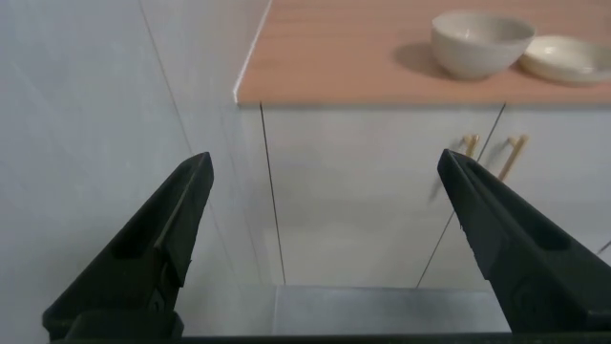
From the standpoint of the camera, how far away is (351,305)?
96.5 centimetres

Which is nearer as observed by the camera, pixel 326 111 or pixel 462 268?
pixel 326 111

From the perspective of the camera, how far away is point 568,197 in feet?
1.841

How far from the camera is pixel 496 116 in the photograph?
0.446m

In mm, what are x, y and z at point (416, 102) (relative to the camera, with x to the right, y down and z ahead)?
(155, -102, 431)

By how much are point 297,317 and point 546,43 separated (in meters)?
0.894

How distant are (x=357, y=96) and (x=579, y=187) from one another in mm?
444

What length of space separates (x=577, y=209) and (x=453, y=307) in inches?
19.43

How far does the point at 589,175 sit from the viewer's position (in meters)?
0.521

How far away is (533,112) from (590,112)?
0.080 metres

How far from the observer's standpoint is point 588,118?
444mm

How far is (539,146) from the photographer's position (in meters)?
0.483

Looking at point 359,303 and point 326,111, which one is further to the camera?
point 359,303

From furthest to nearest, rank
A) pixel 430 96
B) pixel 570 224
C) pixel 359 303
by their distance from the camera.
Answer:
pixel 359 303 → pixel 570 224 → pixel 430 96

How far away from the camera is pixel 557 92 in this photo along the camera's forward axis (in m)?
0.424

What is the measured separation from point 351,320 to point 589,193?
670 mm

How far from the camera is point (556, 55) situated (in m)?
0.534

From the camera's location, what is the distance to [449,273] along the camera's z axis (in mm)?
767

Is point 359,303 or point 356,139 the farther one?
point 359,303

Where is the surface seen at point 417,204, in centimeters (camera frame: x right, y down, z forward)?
(21.3, 5.4, 58.9)

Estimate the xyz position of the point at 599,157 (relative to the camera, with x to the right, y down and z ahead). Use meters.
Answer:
(0.471, -0.031, 0.494)

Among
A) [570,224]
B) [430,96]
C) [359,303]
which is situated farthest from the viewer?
[359,303]

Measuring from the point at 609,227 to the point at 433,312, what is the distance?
0.501 metres
